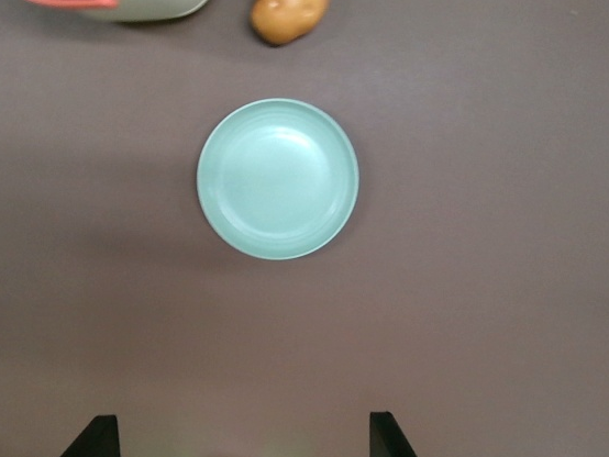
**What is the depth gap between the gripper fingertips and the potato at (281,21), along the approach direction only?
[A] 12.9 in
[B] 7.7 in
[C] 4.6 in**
[A] 12.9 in

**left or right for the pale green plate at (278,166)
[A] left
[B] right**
[B] right

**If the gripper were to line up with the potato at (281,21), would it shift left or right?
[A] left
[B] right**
[B] right

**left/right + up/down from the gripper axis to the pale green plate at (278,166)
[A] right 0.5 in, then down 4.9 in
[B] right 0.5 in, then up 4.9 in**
[B] right 0.5 in, then up 4.9 in

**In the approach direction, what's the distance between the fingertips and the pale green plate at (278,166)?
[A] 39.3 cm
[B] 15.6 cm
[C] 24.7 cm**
[A] 39.3 cm

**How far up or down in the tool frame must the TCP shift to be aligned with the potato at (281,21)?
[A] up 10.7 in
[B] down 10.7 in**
[A] up 10.7 in

